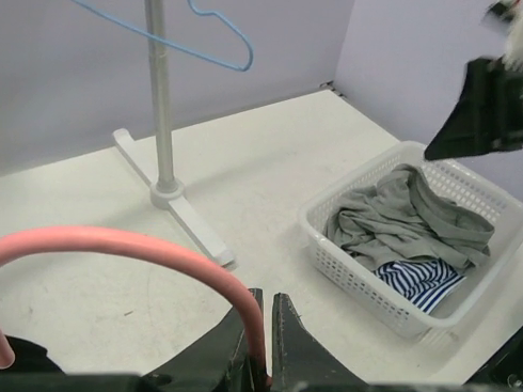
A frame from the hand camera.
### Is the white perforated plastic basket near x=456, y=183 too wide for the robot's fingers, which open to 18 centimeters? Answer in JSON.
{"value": true}

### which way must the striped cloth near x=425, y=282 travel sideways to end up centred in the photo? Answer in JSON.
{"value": "left"}

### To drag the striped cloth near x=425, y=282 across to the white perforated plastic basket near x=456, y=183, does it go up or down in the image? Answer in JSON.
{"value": "up"}

